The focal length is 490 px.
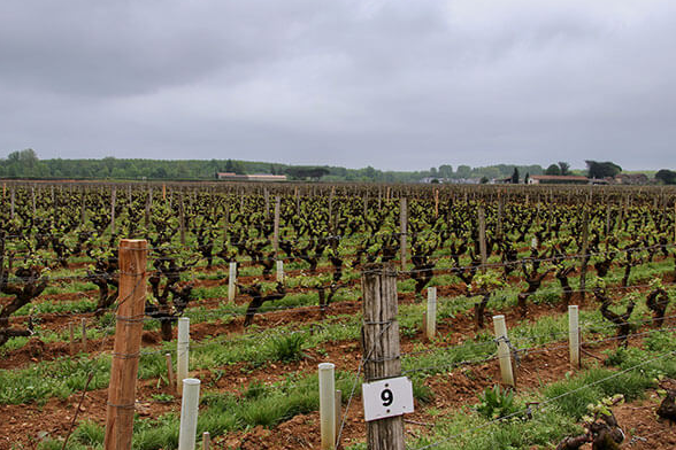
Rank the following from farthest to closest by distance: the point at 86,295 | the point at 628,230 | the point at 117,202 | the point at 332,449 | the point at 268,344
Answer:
the point at 117,202, the point at 628,230, the point at 86,295, the point at 268,344, the point at 332,449

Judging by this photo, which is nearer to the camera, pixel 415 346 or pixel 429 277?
pixel 415 346

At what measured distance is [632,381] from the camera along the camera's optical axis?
18.6 ft

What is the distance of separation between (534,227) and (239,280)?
17109 mm

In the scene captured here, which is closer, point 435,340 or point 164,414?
point 164,414

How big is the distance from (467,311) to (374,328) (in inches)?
281

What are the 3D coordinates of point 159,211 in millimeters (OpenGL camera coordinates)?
(-8353, 612, -22720)

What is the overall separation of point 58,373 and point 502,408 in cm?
522

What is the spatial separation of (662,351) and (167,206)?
22.0m

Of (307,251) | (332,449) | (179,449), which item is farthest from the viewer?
(307,251)

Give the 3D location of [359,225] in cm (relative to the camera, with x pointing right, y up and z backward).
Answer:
(92, -3, -2189)

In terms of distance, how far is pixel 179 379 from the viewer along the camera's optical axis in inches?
222

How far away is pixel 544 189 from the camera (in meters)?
56.2

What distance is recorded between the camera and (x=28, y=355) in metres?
6.66

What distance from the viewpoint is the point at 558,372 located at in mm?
6406

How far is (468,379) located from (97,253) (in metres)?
6.22

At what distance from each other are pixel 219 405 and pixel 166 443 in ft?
2.67

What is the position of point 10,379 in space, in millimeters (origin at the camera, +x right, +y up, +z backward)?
(-3870, -1830, -5719)

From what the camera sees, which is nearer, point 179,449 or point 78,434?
point 179,449

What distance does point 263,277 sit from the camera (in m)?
12.2

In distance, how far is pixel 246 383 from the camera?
6.02 metres

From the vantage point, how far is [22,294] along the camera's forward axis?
21.5 feet

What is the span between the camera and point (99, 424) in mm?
4847
